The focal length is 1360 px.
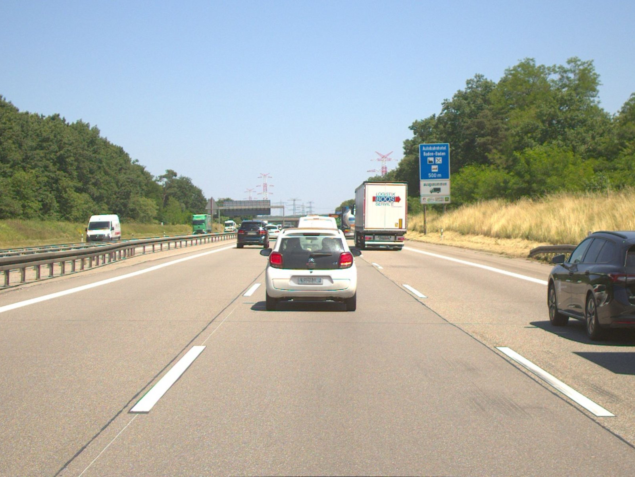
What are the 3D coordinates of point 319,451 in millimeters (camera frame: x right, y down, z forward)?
(13, 1433, 9222)

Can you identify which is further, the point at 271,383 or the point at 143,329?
the point at 143,329

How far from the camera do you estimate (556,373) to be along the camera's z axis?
1422 centimetres

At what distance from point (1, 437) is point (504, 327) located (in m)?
12.3

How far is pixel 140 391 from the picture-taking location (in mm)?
12442

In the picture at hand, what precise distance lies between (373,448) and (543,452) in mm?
1186

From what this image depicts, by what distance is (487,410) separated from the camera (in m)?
11.3

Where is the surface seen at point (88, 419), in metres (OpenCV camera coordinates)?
(-1.79, 1.40, 10.64)

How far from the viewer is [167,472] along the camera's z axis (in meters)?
8.40

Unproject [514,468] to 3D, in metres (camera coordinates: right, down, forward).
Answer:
(1.25, 1.46, 8.66)

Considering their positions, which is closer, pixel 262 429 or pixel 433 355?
pixel 262 429

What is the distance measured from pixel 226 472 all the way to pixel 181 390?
162 inches

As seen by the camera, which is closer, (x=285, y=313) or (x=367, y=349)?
(x=367, y=349)

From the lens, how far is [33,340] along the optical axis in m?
17.6

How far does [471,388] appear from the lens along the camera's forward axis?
13.0 metres

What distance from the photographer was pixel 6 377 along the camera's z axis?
1343 centimetres

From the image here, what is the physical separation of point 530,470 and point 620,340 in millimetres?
8610

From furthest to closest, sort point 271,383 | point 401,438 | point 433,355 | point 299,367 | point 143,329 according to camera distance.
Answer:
1. point 143,329
2. point 433,355
3. point 299,367
4. point 271,383
5. point 401,438

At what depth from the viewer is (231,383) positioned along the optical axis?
13.1m

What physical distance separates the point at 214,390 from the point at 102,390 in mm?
1024

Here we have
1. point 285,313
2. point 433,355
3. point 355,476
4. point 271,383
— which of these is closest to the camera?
point 355,476

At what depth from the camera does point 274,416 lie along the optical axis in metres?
10.8

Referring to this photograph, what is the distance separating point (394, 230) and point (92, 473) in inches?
2798
